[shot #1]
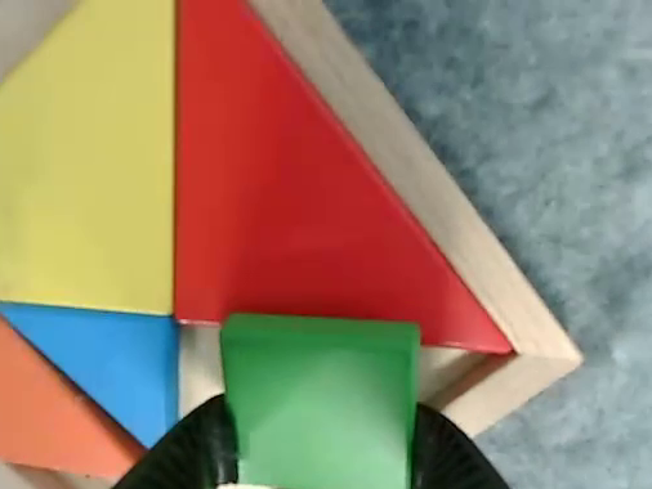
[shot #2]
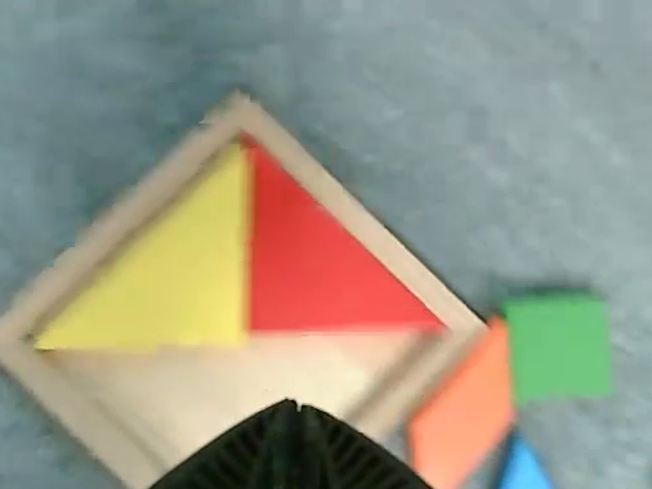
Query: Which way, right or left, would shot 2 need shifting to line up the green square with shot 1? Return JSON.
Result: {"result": "left"}
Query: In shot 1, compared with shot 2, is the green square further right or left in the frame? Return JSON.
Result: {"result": "left"}
